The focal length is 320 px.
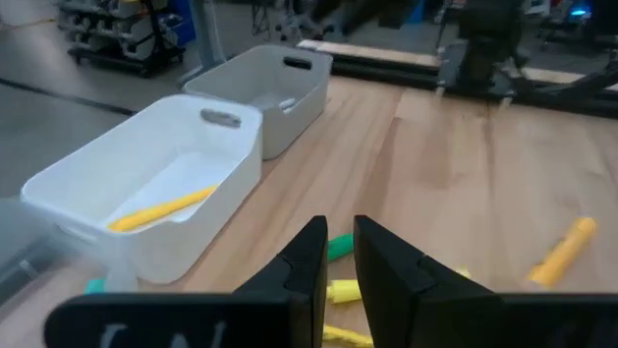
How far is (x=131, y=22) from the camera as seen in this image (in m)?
2.457

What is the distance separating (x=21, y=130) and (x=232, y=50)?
1695mm

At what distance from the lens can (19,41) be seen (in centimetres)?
337.8

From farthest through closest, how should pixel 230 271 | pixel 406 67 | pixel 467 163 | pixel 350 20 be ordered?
pixel 406 67 > pixel 467 163 > pixel 230 271 > pixel 350 20

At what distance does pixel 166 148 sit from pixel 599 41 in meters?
4.015

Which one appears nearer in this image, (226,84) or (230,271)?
(230,271)

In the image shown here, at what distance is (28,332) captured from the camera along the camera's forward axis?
24.9 cm

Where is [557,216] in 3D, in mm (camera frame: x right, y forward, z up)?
(268, 336, -46)

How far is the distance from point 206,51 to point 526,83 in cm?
262.6

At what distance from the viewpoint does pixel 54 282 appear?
28.1 cm

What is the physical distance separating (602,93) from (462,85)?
0.719ft

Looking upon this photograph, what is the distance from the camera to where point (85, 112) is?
224.7 centimetres

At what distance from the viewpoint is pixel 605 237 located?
1.031 feet

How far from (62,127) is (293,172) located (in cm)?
235.9

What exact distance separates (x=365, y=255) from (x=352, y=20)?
0.229 m

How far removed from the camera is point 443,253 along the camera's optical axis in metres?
0.303

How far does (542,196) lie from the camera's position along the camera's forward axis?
0.360m

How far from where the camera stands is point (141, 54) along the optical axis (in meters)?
2.613

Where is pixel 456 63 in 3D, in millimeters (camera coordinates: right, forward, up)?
(274, 587, 205)

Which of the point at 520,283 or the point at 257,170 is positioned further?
the point at 257,170

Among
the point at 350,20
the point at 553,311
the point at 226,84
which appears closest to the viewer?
the point at 553,311

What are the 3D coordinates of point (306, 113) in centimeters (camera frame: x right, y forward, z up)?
(-0.4, 45.0, 8.5)

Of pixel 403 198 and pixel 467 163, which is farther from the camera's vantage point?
pixel 467 163
